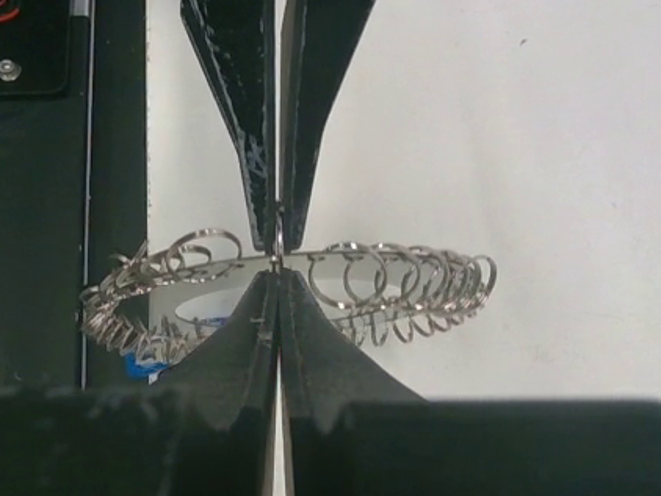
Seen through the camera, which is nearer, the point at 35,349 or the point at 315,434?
the point at 315,434

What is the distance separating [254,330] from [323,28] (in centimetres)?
6.5

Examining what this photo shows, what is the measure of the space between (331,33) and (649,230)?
35.7cm

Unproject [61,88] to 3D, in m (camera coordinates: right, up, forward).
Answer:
(-0.168, 0.100, 0.364)

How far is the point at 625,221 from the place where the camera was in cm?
41.5

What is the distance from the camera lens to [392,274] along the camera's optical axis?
189 mm

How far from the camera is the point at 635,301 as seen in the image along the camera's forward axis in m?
0.398

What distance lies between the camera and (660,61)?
464 mm

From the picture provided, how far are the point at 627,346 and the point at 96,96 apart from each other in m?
0.366

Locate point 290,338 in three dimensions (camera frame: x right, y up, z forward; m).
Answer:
(-0.007, -0.015, 0.101)

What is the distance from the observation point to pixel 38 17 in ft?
1.231

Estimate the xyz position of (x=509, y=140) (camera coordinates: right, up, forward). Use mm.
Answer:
(120, 73, 419)

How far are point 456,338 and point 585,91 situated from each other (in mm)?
210

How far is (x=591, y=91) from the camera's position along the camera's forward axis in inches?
17.46

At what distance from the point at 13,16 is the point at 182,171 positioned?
0.152m

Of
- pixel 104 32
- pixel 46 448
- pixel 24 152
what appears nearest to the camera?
pixel 46 448

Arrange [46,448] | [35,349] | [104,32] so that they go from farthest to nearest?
[104,32] → [35,349] → [46,448]

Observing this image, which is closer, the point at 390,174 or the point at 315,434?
the point at 315,434

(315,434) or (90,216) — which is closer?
(315,434)

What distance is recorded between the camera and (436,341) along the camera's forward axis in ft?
1.198

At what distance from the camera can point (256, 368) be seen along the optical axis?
0.289ft

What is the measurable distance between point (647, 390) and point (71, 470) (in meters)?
0.410

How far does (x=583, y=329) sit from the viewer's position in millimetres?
385
